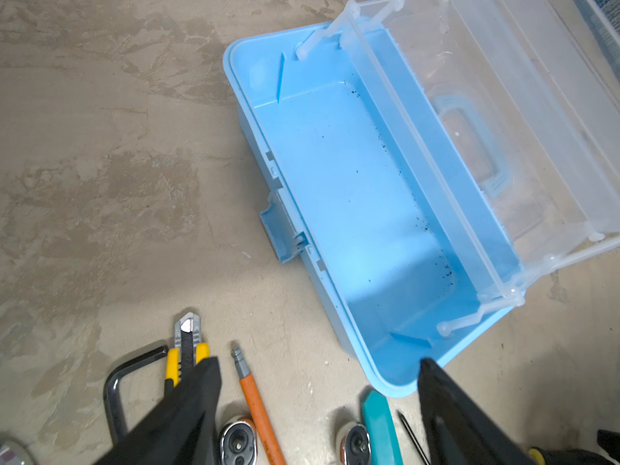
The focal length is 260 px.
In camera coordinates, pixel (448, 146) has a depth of 218 millimetres.
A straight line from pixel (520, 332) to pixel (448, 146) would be 207 millimetres long.
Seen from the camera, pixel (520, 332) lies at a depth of 274 millimetres.
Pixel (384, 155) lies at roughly 287 millimetres from the camera.
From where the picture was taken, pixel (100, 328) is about 204 millimetres away.
